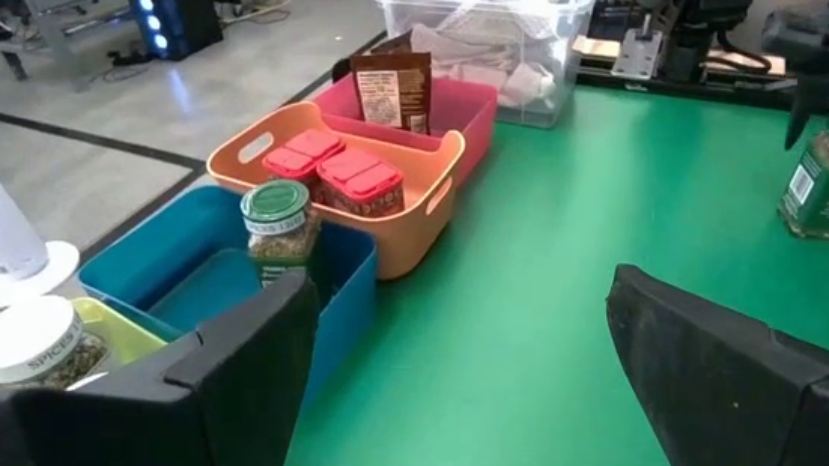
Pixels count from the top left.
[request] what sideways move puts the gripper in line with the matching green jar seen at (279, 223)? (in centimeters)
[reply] Something like 10.1 cm to the left.
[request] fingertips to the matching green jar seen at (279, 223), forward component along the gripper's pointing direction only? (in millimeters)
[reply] Close to 202 mm.
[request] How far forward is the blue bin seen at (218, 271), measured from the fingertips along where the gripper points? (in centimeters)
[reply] It's 30.2 cm.
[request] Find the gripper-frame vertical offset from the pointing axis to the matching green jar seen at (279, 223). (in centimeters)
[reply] The gripper should go 6.4 cm down.
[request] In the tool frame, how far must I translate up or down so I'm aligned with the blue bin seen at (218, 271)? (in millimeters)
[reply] Shift 151 mm down.
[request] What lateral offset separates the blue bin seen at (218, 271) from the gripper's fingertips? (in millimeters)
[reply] Looks like 192 mm to the left.
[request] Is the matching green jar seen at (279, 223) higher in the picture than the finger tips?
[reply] Yes.
